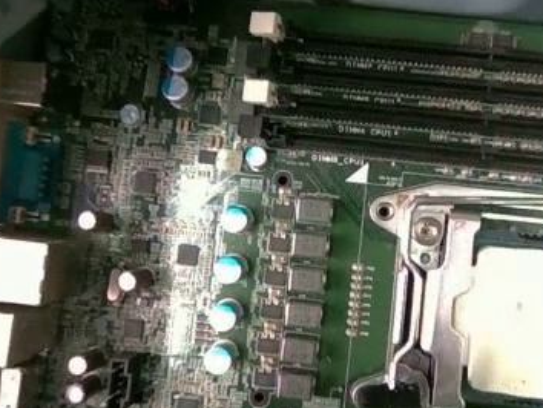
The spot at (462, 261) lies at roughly 175 millimetres from the camera.
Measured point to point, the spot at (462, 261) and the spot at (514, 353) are 30 millimetres apart.
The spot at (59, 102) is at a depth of 185 millimetres.
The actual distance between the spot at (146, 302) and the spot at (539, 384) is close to 118 millimetres.
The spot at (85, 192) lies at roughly 195 millimetres from the camera.
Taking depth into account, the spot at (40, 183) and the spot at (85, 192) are 13 millimetres apart.
